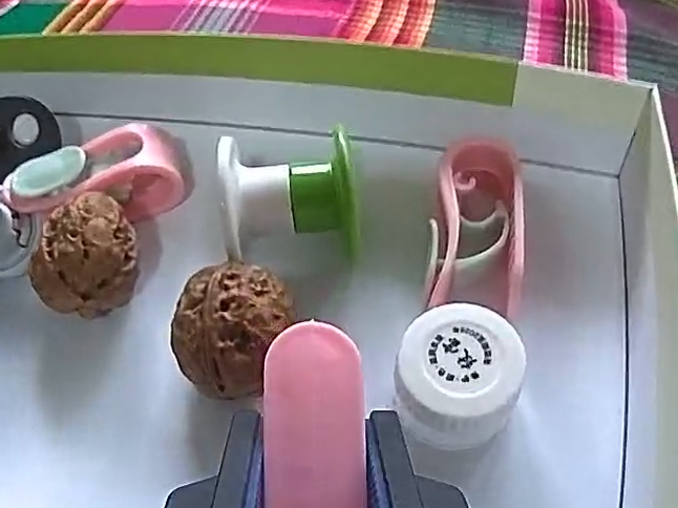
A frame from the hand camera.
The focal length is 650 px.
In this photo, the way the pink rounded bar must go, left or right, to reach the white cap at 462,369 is right.
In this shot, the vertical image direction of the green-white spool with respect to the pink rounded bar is up.
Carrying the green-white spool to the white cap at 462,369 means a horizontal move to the right in the frame.
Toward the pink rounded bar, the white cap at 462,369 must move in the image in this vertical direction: down.
